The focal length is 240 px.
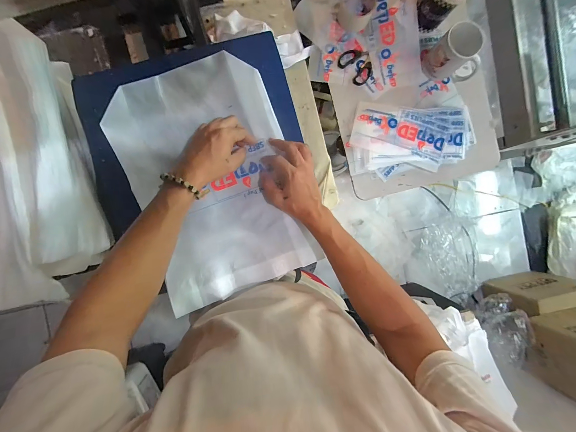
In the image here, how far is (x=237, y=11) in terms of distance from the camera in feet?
1.82

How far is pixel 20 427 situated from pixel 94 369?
5.5 centimetres

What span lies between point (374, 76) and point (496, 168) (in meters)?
1.40

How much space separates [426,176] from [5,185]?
2.730 feet

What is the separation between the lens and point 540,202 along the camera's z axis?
4.574 ft

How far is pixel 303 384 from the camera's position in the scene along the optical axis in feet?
0.75

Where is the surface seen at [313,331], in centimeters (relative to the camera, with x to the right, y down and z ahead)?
(3.3, 14.9, 31.1)

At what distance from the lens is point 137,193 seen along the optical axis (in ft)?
1.39

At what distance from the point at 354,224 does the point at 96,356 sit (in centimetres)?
126.9

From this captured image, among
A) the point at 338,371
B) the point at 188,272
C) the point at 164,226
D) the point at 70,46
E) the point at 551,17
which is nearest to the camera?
the point at 338,371

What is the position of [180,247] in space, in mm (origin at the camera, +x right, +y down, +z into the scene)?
(-192, 56, 432)

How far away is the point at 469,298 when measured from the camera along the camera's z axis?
135.3 cm

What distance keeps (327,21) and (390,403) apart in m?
0.73

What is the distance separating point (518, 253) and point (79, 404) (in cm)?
189.8

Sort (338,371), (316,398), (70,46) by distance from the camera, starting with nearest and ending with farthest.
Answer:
(316,398) → (338,371) → (70,46)

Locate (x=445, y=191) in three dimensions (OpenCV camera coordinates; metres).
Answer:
(0.878, -0.136, 1.352)

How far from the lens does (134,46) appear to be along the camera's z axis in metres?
0.56

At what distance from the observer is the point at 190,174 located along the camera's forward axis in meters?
0.36

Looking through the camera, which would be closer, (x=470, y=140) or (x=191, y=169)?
(x=191, y=169)

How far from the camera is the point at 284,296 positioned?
0.39 meters

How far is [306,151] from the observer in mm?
427

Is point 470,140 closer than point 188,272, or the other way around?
point 188,272

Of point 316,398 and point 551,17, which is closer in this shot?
point 316,398
